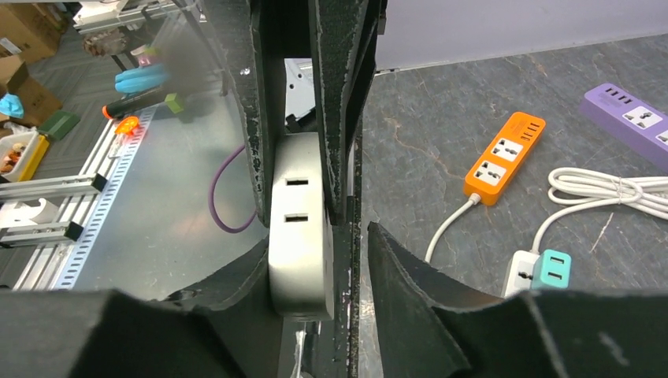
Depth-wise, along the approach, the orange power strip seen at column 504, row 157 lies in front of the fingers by two hundred sixty-one millimetres.
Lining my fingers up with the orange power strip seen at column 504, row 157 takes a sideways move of two hundred forty-seven millimetres right.
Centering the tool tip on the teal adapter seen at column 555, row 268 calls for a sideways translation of two hundred thirty-two millimetres right.
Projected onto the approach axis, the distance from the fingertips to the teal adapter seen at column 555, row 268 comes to seventy-seven millimetres.
